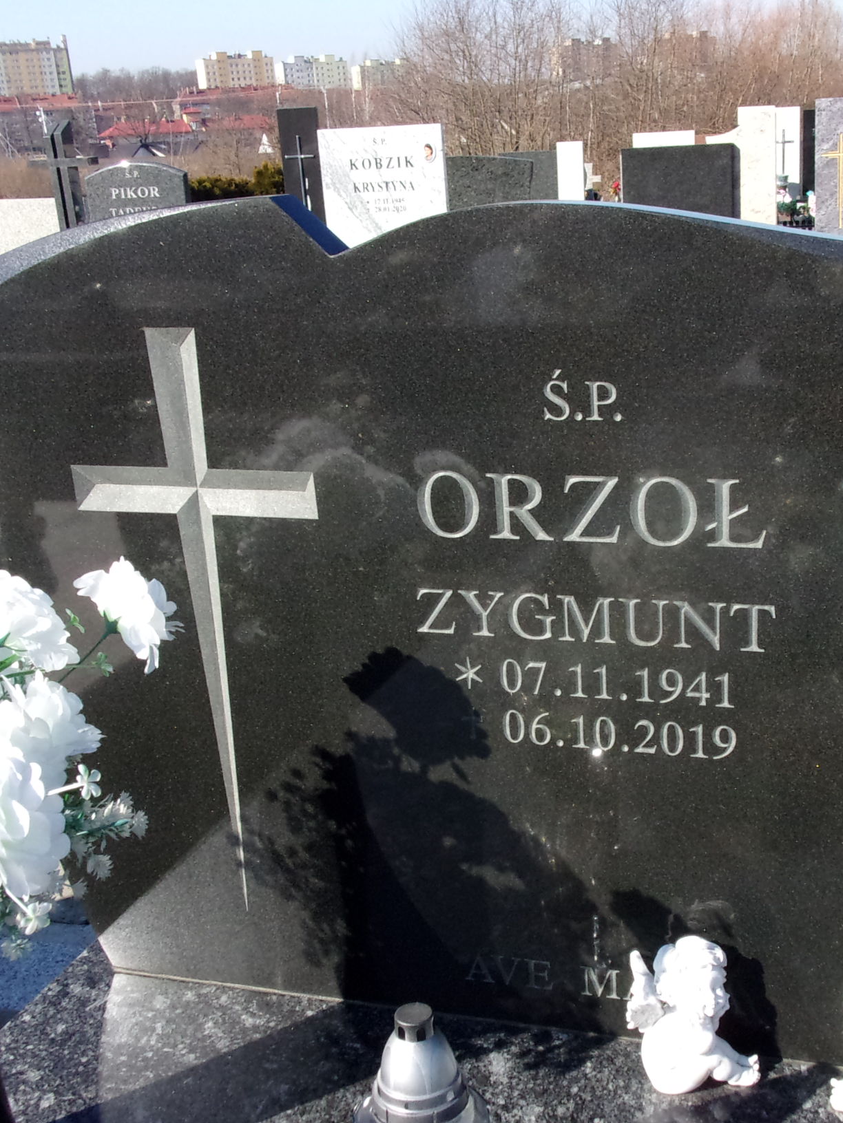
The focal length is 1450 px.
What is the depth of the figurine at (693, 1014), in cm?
140.9
